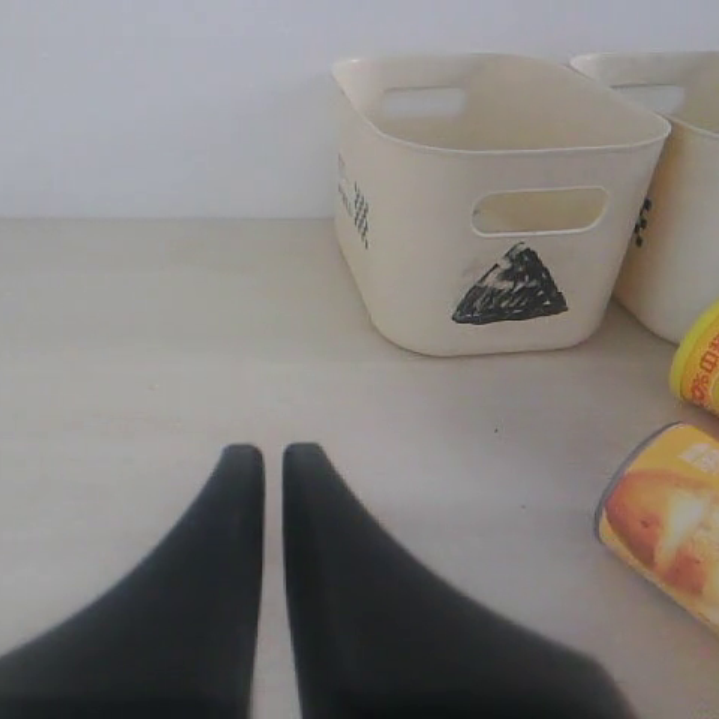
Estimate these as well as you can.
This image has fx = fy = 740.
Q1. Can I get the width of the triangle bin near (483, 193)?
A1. I'd estimate 22.4 cm.

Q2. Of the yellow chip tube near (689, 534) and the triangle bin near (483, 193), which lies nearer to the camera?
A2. The yellow chip tube is in front.

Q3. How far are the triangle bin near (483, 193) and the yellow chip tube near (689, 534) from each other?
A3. Roughly 19.5 cm in a straight line.

